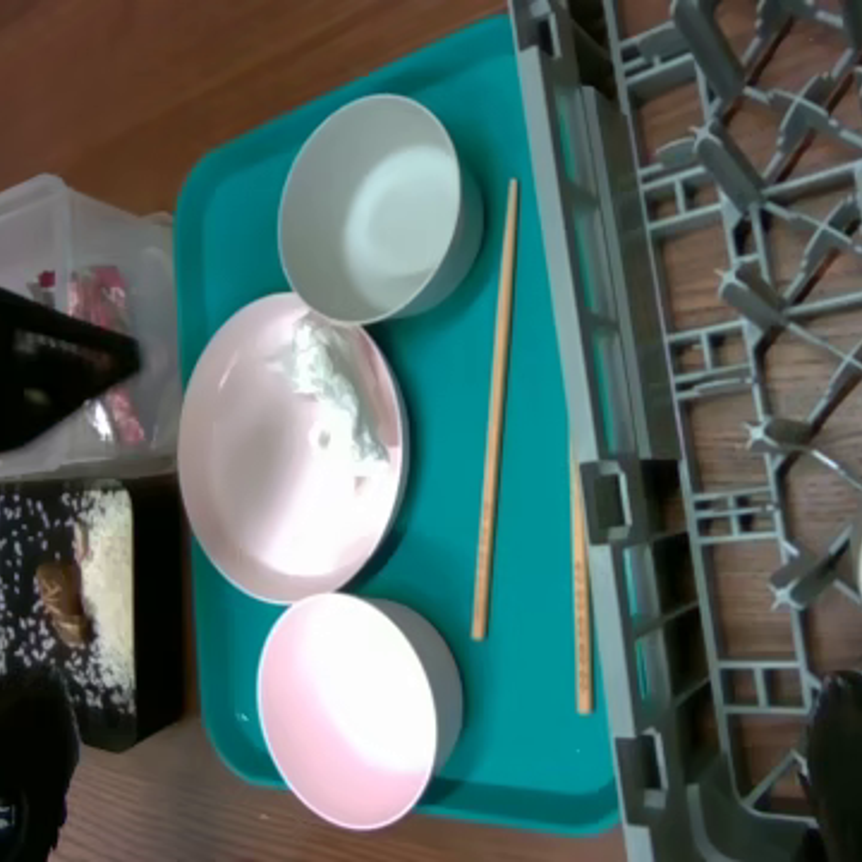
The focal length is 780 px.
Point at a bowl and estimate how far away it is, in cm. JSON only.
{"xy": [379, 199], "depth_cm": 44.7}
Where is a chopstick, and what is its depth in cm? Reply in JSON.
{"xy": [511, 211], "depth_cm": 40.4}
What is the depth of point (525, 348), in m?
0.399
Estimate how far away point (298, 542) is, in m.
0.477
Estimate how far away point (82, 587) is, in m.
0.603
